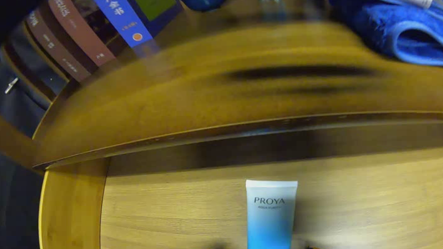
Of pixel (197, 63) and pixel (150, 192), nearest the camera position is pixel (197, 63).
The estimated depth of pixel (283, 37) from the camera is 14.5cm.
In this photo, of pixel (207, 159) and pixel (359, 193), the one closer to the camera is pixel (359, 193).
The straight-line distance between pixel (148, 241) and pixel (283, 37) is 26.2cm.
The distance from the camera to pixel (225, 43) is 16.2cm.
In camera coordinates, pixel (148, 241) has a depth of 18.3cm.
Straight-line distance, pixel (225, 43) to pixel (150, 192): 19.2cm.
